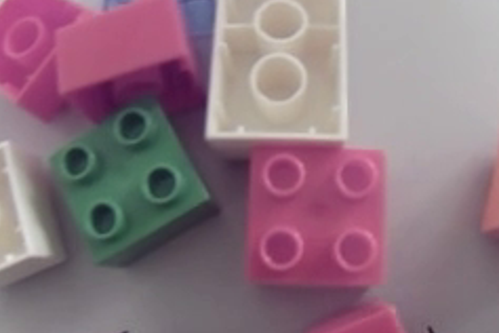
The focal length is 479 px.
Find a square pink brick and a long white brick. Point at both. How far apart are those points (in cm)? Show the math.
Square pink brick: pixel (316, 213), depth ≈ 10.5 cm
Long white brick: pixel (276, 36), depth ≈ 11.4 cm
Offset in the image plane ≈ 4.6 cm
Depth offset = 11.4 - 10.5 = 0.9 cm
Total distance = sqrt(offset in the image plane^2 + depth offset^2) = sqrt(4.6^2 + 0.9^2) = 4.7 cm
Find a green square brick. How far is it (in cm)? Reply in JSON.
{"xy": [129, 182], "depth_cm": 10.9}
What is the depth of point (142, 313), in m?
0.12
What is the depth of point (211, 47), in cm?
11.9
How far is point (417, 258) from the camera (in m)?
0.12
